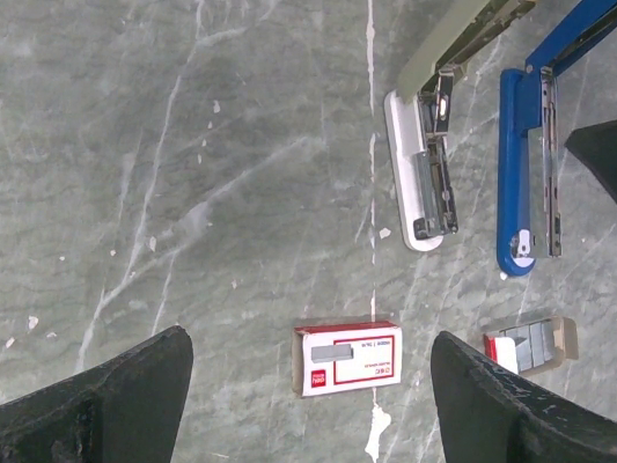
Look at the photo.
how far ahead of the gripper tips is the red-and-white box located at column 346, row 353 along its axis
Around 0.074 metres
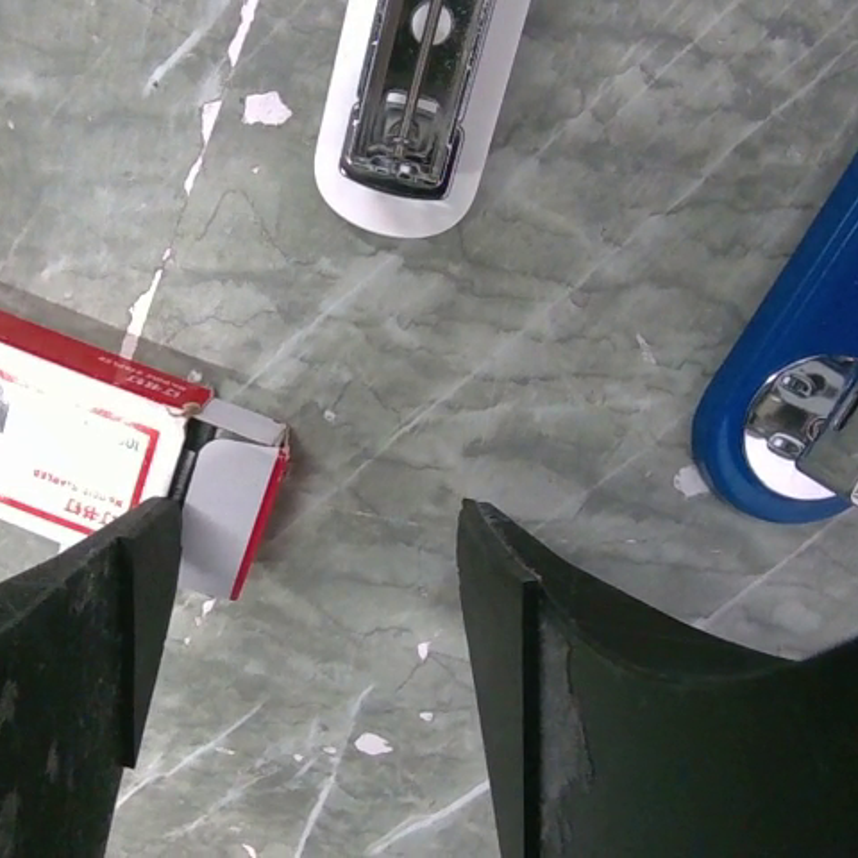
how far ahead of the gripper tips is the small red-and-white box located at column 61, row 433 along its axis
Around 0.013 metres
